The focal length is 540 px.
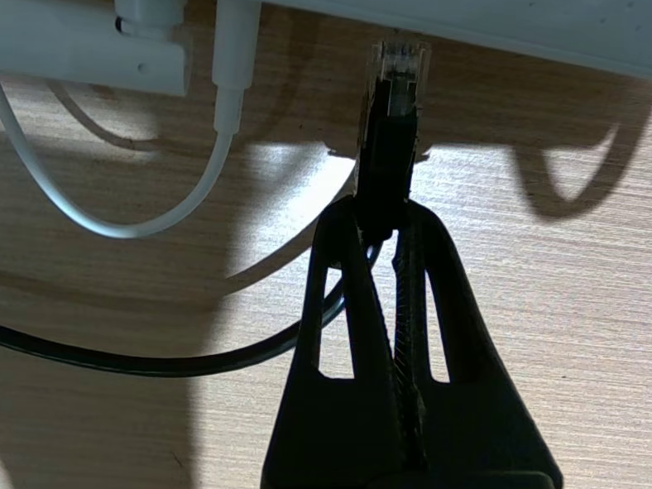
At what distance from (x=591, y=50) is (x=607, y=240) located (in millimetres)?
78

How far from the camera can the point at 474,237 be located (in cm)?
15.3

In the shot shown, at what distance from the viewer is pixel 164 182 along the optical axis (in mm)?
147

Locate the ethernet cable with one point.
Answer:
(388, 141)

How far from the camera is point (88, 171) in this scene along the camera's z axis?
145 millimetres

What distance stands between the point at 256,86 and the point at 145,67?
0.111ft

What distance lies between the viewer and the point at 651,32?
3.46 inches

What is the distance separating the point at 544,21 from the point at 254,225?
92 millimetres

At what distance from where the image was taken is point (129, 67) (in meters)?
0.102

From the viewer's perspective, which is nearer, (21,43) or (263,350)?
(21,43)

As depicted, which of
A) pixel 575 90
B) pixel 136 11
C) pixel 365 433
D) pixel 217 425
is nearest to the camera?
pixel 365 433

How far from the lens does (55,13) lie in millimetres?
99

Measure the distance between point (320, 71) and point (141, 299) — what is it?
9.1cm

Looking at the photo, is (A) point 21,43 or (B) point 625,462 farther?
(B) point 625,462

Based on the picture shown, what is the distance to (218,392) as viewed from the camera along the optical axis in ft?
0.632

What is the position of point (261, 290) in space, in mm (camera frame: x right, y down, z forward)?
(-20, 14, 166)

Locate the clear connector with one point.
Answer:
(399, 67)

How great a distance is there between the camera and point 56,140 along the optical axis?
0.460 ft

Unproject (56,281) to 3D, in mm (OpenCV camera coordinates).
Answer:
(-83, 11, 166)
